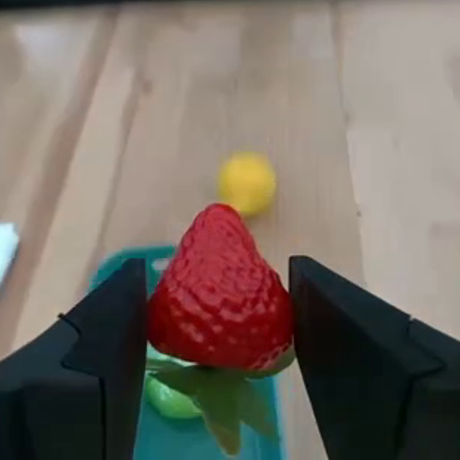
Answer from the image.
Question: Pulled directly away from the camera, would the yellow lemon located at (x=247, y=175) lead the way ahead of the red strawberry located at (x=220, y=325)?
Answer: yes

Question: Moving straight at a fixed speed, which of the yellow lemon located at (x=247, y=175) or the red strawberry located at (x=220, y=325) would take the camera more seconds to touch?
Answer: the yellow lemon

